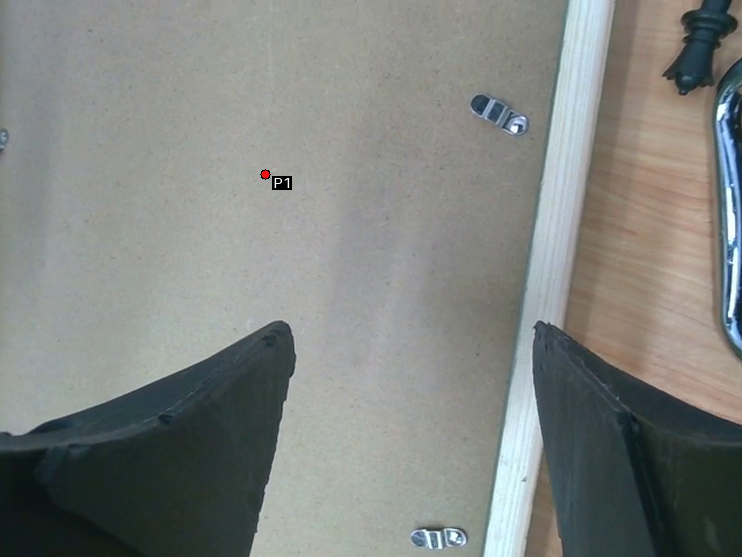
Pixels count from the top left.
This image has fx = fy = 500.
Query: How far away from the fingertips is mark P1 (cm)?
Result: ~12.4 cm
